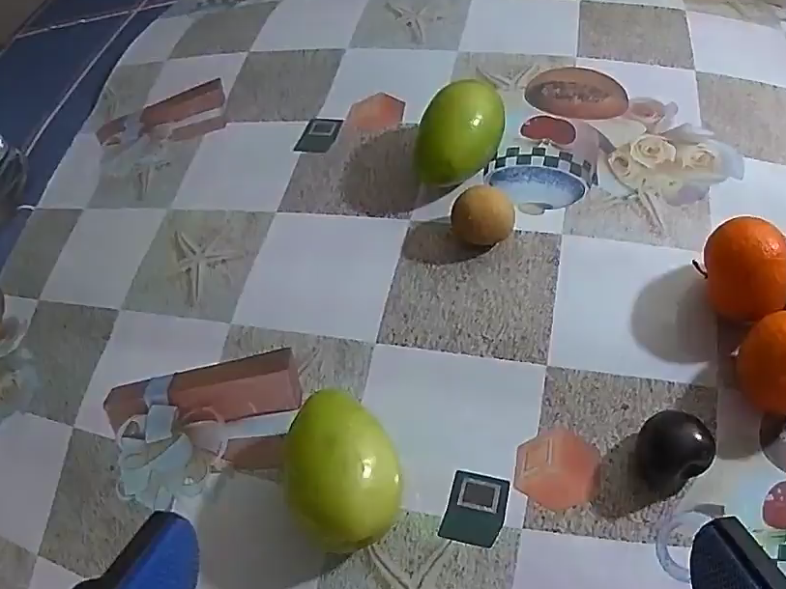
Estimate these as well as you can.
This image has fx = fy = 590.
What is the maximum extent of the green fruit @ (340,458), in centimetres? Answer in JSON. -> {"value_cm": 5.3}
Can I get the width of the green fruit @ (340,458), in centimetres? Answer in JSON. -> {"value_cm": 3.7}
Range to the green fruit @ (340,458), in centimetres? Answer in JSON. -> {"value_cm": 17.6}
